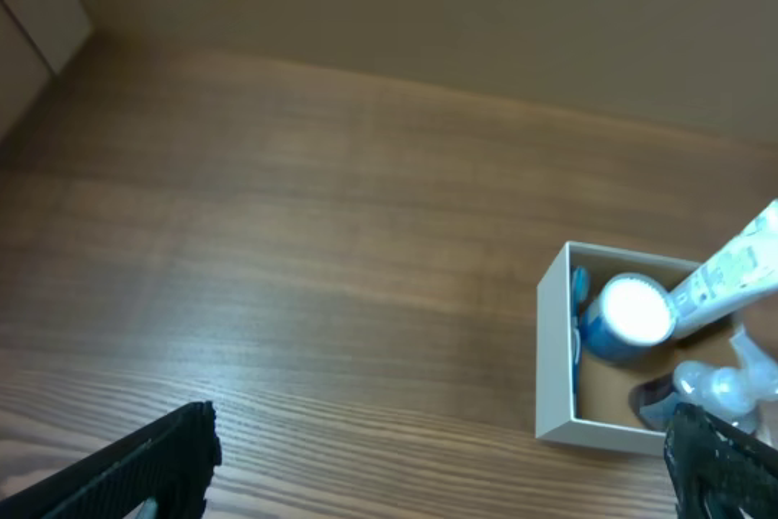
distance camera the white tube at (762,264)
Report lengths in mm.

414mm

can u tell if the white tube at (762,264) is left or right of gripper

right

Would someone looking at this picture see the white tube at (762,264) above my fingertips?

yes

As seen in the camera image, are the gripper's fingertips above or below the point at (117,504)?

above

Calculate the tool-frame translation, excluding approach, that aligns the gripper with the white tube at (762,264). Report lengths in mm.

284mm right and 113mm down

